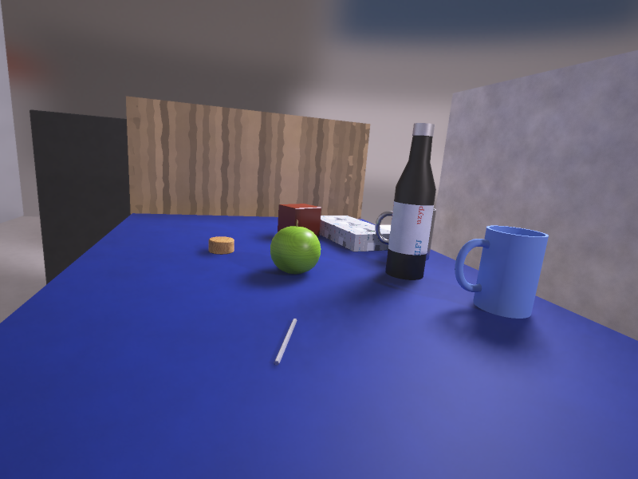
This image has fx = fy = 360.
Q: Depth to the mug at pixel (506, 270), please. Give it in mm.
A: 424 mm
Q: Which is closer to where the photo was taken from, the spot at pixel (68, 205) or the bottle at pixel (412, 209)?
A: the bottle at pixel (412, 209)
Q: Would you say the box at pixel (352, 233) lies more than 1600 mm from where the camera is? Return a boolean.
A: false
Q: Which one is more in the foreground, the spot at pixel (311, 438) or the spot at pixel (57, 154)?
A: the spot at pixel (311, 438)
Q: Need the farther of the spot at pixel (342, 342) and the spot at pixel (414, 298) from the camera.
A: the spot at pixel (414, 298)
